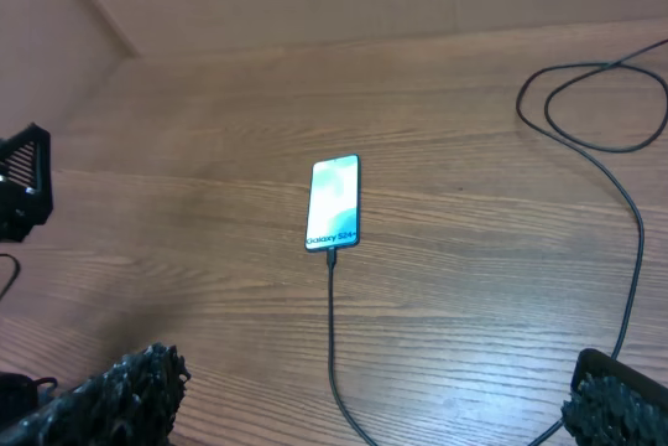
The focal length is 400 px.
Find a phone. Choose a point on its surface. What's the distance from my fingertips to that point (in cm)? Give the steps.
Where the fingertips would meet: pixel (378, 368), depth ≈ 9.5 cm
Phone: pixel (332, 221), depth ≈ 55.5 cm
Forward = object depth − fingertip depth = 55.5 − 9.5 = 46.0 cm
Right of the fingertips ≈ -6.5 cm
Down from the fingertips ≈ -3.4 cm
Distance = √(forward² + right² + down²) = √(46.0² + (-6.5)² + (-3.4)²) = 46.6 cm
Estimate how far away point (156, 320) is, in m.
0.55
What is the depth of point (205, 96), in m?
0.84
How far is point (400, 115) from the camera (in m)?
0.65
